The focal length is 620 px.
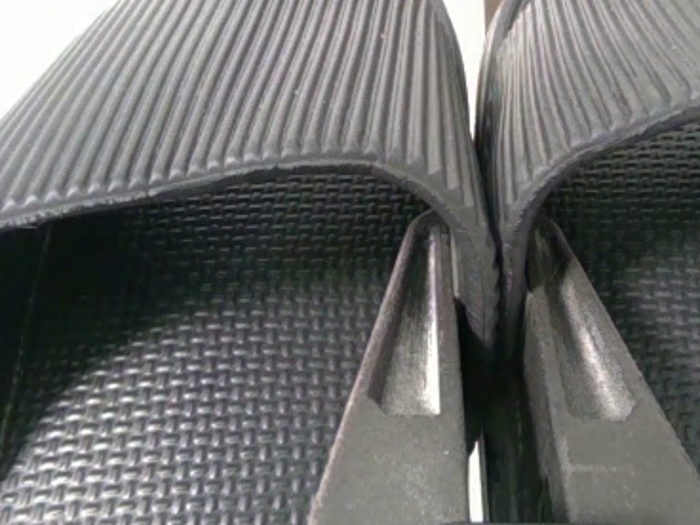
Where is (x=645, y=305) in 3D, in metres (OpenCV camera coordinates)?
(0.075, 0.011, 0.149)

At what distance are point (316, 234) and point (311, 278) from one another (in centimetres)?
1.3

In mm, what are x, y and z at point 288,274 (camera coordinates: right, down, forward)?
(-16, 3, 169)

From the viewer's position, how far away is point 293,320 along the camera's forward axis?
163 millimetres

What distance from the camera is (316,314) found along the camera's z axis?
16.3 cm

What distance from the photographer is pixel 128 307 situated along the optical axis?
0.545 ft

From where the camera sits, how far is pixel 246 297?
6.56 inches

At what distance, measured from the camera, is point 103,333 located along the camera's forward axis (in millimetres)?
162

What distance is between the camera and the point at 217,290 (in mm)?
168

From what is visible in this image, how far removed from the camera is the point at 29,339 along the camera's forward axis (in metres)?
0.155

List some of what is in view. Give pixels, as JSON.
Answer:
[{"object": "black slippers", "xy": [194, 147]}]

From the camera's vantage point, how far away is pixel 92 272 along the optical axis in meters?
0.171

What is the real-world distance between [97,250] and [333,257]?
0.202 ft

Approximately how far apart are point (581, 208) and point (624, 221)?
1.2 cm

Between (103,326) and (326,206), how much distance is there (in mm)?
64
